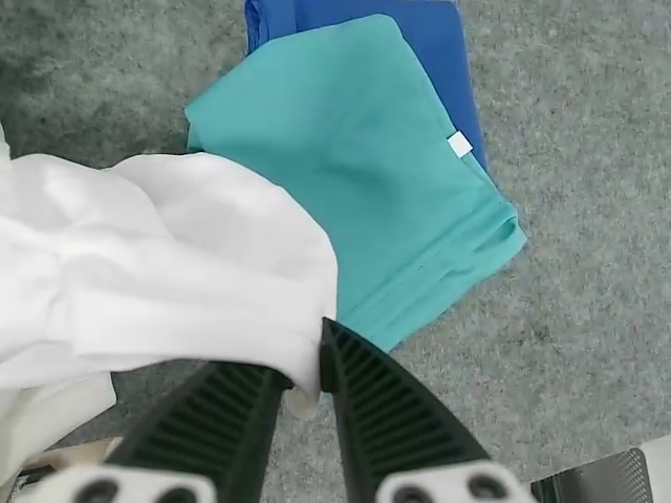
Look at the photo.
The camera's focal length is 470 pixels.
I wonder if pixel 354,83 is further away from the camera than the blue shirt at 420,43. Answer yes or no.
no
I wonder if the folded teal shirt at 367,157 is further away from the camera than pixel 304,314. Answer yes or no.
yes
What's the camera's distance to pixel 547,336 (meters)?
0.342 meters
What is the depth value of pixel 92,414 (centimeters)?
24.3 centimeters
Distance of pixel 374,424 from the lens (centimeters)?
9.4 centimeters
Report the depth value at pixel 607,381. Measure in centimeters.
35.8 centimeters
